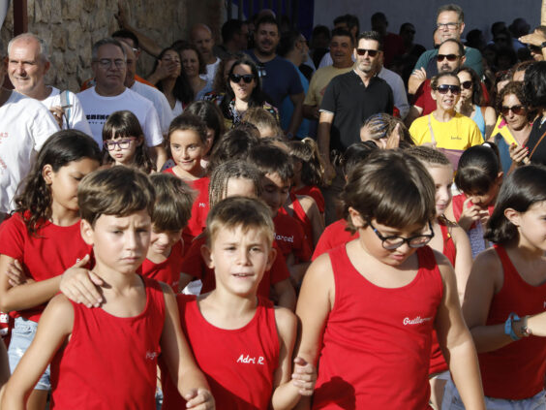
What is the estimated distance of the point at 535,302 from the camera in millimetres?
2977

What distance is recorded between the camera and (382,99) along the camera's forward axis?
254 inches

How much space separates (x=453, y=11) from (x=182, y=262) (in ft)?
16.4

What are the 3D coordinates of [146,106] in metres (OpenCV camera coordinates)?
(-0.88, -0.69, 5.23)

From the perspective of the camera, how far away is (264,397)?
2.63 metres

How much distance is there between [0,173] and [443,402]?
259 cm

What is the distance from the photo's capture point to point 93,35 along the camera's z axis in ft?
23.8

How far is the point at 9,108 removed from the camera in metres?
4.16

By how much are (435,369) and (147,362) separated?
4.44 feet

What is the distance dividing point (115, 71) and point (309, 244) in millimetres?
2128

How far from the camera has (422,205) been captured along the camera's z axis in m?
2.47

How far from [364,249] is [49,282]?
1.24 metres

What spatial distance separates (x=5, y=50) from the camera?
19.0 feet

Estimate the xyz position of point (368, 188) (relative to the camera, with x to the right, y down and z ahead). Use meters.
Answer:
(0.32, -0.06, 2.52)

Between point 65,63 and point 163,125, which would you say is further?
point 65,63

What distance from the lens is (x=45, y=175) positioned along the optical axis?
10.8ft

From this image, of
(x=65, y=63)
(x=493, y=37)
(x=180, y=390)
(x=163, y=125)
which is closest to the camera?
(x=180, y=390)

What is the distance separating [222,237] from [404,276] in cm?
65

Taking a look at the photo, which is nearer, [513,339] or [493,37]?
[513,339]

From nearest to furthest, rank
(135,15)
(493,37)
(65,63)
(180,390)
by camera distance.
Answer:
1. (180,390)
2. (65,63)
3. (135,15)
4. (493,37)

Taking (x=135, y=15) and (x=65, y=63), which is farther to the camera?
(x=135, y=15)

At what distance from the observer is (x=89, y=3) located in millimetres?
7168

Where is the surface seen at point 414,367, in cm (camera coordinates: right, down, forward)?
(49, 56, 257)
